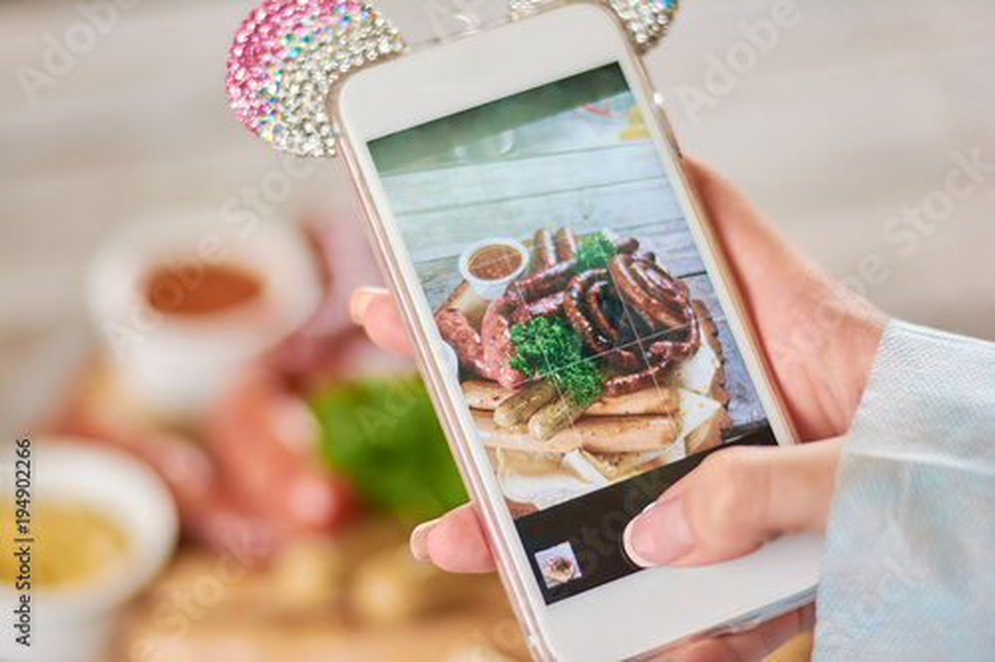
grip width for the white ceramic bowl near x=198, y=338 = 3 in
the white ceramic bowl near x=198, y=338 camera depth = 22 in
